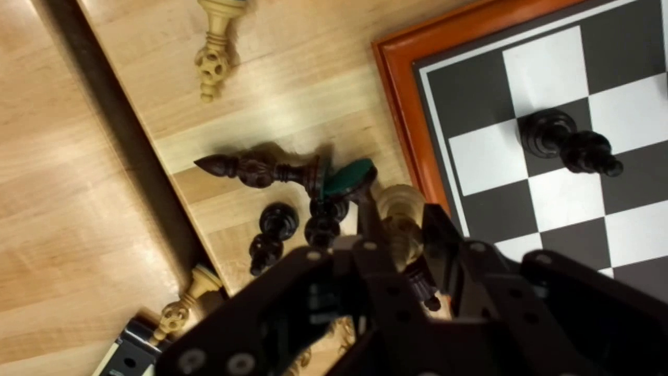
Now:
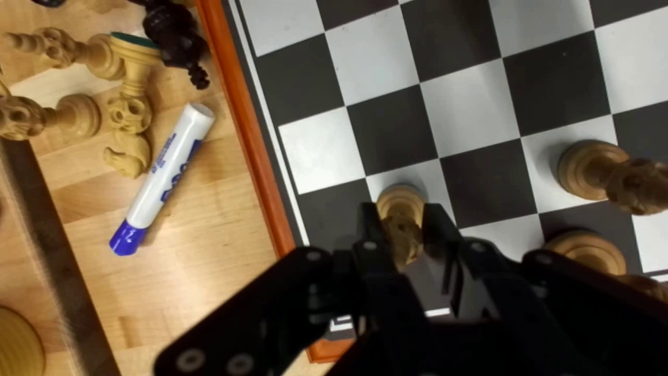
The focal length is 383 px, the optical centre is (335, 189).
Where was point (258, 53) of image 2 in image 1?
hidden
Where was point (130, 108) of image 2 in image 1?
hidden
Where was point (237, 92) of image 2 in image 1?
hidden
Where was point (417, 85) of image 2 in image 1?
hidden
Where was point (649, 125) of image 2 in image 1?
out of view
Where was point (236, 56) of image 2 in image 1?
hidden
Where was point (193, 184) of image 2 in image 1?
hidden
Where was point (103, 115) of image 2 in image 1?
hidden
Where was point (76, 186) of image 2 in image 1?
hidden
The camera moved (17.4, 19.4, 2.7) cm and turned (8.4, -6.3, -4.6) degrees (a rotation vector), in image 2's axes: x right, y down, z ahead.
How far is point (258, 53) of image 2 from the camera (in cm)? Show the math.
Same point in image 1: hidden, so can't triangulate
Depth by eye ≈ 21.5 cm
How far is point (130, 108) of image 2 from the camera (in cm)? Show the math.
Same point in image 1: hidden, so can't triangulate
Depth by eye ≈ 23.9 cm
